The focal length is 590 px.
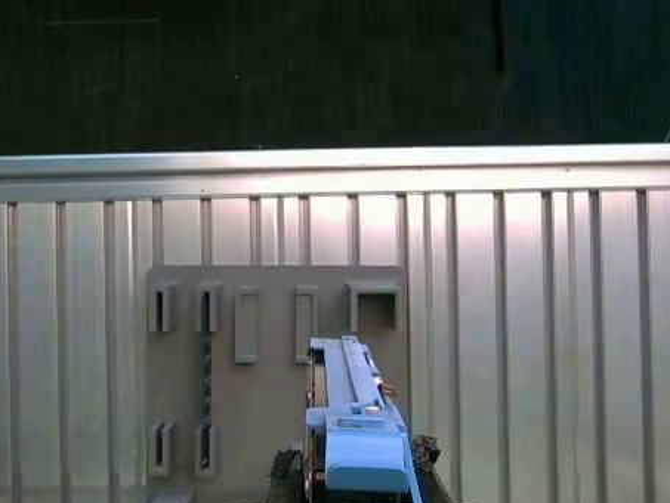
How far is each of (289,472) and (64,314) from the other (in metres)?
0.391

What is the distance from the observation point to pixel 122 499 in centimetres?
47.1

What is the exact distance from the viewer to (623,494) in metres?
0.492

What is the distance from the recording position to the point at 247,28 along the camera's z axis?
127.2 centimetres

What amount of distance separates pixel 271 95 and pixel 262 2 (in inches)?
8.21

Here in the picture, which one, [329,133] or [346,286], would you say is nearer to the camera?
[346,286]

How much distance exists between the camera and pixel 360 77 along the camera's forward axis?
1284mm

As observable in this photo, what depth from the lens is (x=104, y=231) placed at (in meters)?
0.466

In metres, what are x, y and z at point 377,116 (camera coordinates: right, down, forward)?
(0.094, -0.299, 1.288)

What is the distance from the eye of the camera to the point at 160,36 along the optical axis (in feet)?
4.146

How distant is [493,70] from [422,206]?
36.96 inches

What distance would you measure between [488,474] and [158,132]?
103.3 centimetres

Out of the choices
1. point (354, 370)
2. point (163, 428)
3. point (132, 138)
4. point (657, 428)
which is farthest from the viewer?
point (132, 138)

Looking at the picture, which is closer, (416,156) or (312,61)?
(416,156)

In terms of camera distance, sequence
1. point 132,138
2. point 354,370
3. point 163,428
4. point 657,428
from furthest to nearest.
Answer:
1. point 132,138
2. point 657,428
3. point 163,428
4. point 354,370

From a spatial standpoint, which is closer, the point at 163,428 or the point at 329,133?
the point at 163,428

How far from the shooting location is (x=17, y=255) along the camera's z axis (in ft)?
1.527

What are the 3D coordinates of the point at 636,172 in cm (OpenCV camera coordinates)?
(24.7, -6.5, 48.4)

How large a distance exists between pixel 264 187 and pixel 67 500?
29.9 cm

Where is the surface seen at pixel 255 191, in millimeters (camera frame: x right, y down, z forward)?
(-64, -48, 470)

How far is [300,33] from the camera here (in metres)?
1.277

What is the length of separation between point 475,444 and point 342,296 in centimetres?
16.4

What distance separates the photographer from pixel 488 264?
482mm
